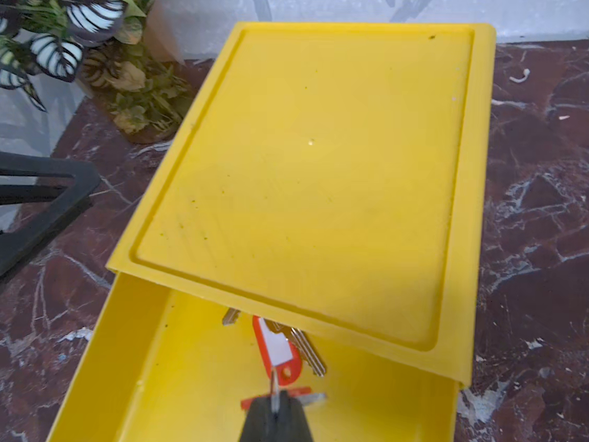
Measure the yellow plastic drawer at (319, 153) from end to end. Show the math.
True span ≈ 18.2 cm
Edges: (190, 111), (482, 207)
Span in the image = sqrt((482 - 190)^2 + (207 - 111)^2) = 307 px
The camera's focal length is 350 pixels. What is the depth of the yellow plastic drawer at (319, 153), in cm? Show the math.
Distance from the camera = focal length * true span / span in the image = 350 * 18.2 / 307 = 20.7 cm
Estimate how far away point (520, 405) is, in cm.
31.0
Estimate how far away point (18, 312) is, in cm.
47.2
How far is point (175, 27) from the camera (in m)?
0.648
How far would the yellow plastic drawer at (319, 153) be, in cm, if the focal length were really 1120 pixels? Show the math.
Distance from the camera = focal length * true span / span in the image = 1120 * 18.2 / 307 = 66.4 cm
